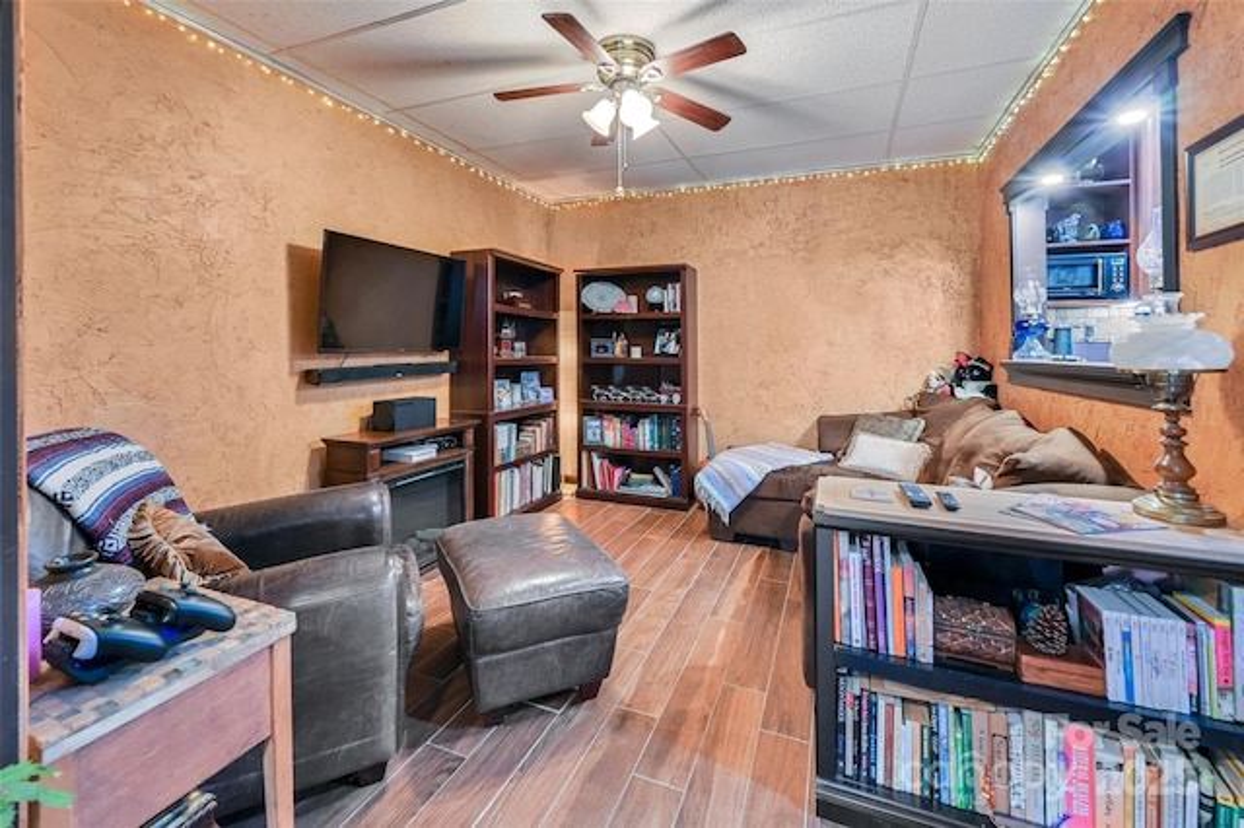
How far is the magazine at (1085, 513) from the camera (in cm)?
127.8
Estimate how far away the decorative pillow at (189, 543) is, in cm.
138.1
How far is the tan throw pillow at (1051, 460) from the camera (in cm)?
176.8
